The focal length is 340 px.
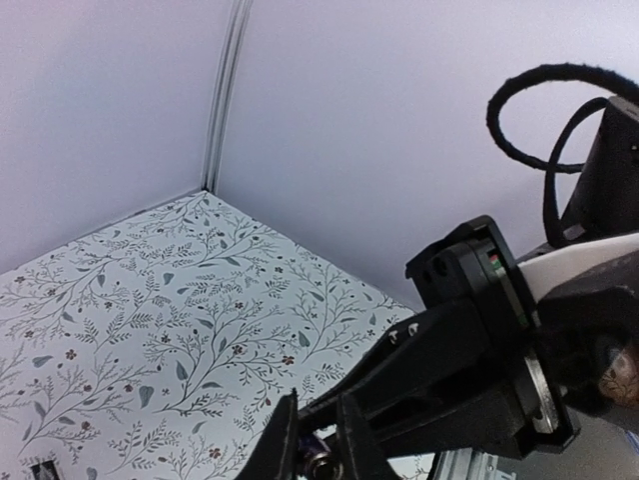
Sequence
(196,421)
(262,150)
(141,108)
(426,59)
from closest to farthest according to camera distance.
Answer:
(196,421)
(426,59)
(141,108)
(262,150)

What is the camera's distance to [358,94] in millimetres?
617

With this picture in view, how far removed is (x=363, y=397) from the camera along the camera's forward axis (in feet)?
0.332

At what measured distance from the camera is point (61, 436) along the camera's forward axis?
0.884ft

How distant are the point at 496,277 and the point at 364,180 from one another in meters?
0.585

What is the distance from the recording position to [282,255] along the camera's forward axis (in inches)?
27.09

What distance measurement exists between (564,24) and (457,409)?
0.624 meters

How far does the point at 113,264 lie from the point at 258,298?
26.7 cm

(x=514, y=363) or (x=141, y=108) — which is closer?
(x=514, y=363)

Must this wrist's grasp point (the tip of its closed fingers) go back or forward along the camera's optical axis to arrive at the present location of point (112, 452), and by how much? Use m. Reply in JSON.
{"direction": "forward", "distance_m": 0.189}

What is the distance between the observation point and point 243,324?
1.673 ft

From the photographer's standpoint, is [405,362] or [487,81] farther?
[487,81]

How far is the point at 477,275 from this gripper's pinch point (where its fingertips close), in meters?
0.068

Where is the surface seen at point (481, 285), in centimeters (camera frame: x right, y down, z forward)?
(5.6, 1.7, 10.6)

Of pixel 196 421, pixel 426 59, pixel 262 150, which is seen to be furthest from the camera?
pixel 262 150

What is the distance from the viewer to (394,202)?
2.181 feet

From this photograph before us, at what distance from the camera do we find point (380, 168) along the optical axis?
2.141 feet

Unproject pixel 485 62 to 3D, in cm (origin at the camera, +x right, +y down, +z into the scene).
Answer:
(29.1, -29.7, 48.6)

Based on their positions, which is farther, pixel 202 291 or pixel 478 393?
pixel 202 291

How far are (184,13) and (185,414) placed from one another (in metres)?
0.688

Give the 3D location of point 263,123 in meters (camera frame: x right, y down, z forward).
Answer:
(-0.122, -0.255, 0.743)

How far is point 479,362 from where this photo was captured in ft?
0.352

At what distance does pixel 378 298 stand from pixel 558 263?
1.883ft

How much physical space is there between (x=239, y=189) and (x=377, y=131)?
0.392 meters

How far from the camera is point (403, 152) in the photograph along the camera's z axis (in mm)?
620

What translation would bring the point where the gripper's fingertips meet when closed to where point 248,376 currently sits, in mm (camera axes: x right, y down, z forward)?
(-94, 141, 340)

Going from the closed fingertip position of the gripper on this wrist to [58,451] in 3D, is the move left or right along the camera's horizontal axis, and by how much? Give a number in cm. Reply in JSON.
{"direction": "left", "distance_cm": 29.2}
